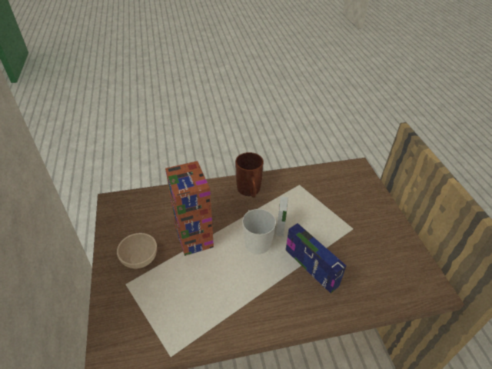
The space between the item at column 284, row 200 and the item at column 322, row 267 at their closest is 3.5 centimeters.
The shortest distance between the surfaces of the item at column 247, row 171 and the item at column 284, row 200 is 7.8 centimeters.
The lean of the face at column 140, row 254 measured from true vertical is 89 degrees.
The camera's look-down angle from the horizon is 44 degrees.
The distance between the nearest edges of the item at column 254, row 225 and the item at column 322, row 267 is 3.2 centimeters.
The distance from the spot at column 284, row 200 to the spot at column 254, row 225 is 10.4 centimeters.
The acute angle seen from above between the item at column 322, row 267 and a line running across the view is 51 degrees.
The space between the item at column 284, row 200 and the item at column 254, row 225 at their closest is 1.3 centimeters.
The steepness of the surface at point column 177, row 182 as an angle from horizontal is 0 degrees.
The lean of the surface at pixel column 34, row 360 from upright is 0 degrees.
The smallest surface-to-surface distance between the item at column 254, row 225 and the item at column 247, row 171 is 8.4 centimeters.
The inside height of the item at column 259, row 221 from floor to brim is 8.3 centimeters.
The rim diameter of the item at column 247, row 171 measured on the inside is 7.1 centimeters.
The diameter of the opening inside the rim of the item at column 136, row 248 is 8.6 centimeters.
